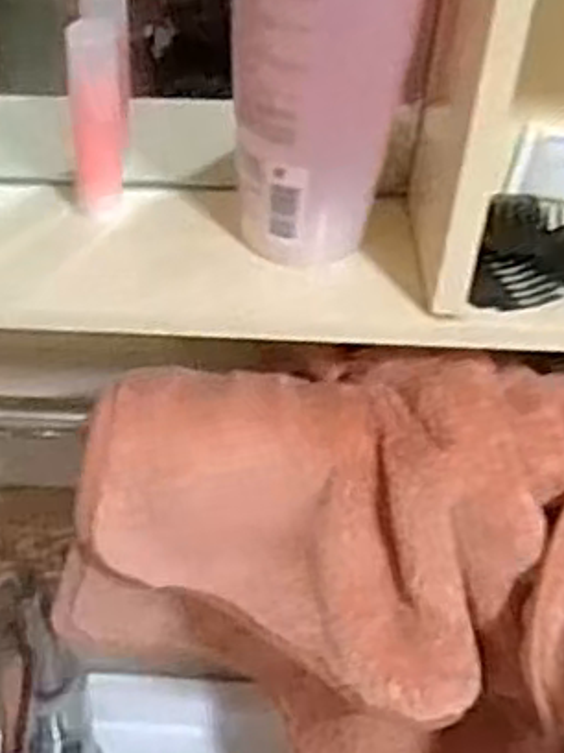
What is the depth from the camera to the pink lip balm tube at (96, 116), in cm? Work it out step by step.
Edge pixels: (92, 18), (100, 214)
True size parallel to the image plane ≈ 7.8 cm
Apparent size = sqrt((100 - 92)^2 + (214 - 18)^2) = 196 px
Focal length ≈ 1100 px
Depth = focal length * true size / apparent size = 1100 * 7.8 / 196 = 43.8 cm
